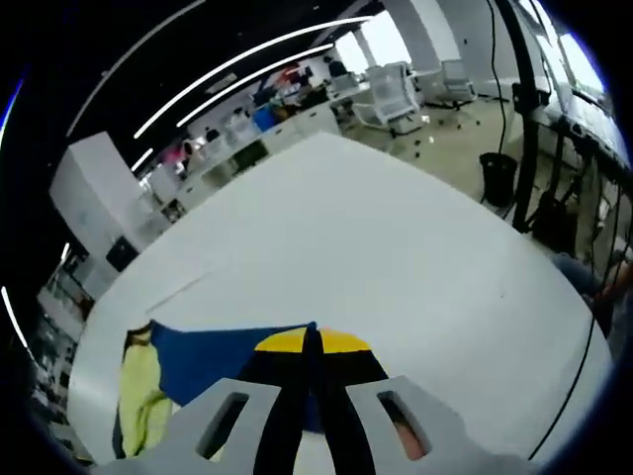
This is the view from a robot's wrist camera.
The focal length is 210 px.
distance from the point at (x=444, y=121) to the point at (x=476, y=250) in m? Digits only.
3.03
Straight-line distance, the point at (x=227, y=164) to the point at (x=439, y=90) in m? Digits only.
3.36
From this vantage point, how far off is the point at (x=460, y=117) in m? Digits only.
2.08
How far back from the lens is the point at (x=439, y=90) in m? Digits only.
2.00
